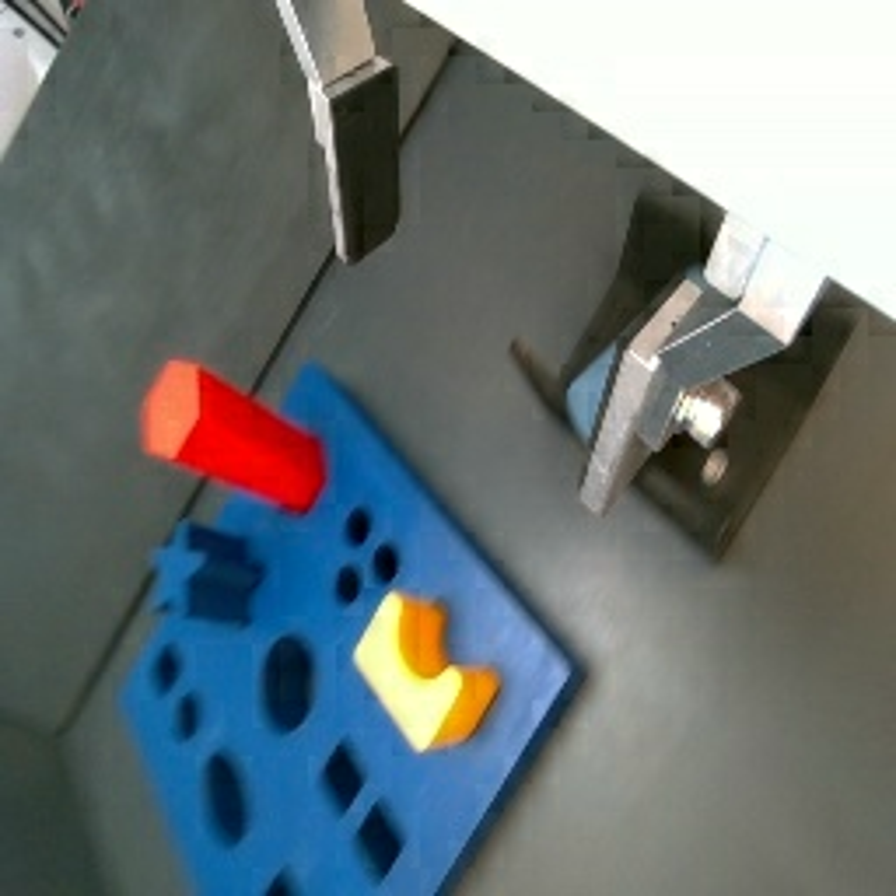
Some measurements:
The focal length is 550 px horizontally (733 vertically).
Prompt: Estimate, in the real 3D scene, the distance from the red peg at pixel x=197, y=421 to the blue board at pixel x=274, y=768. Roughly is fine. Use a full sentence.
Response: The direct distance between the red peg at pixel x=197, y=421 and the blue board at pixel x=274, y=768 works out to 16 centimetres.

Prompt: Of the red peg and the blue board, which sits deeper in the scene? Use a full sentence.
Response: Between the red peg and the blue board, the one lying at greater depth is the blue board.

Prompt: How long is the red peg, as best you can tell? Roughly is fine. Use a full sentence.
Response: A ruler laid along the red peg would read about 11 centimetres.

